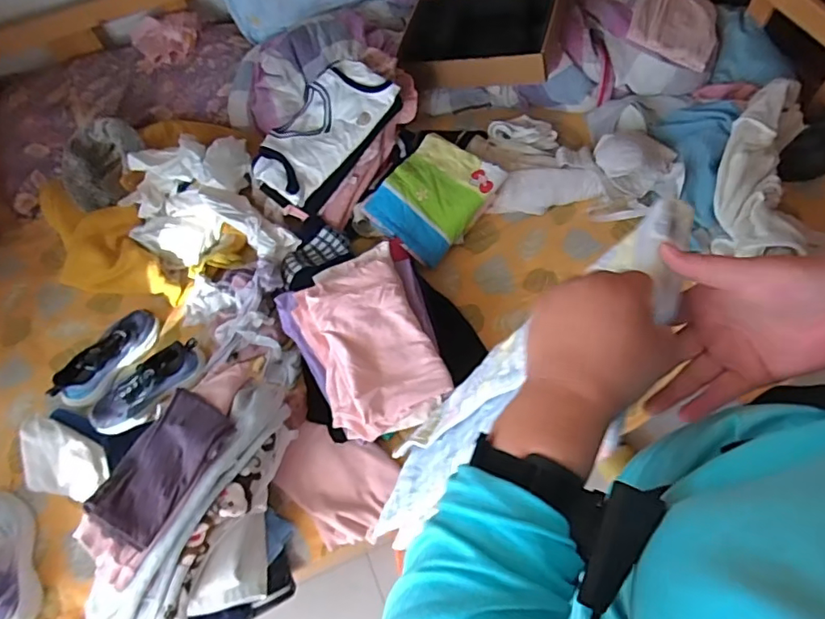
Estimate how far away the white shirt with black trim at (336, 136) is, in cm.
108.6
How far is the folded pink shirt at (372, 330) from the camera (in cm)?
89.8
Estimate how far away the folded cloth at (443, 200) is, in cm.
111.3
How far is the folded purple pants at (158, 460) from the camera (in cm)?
78.9
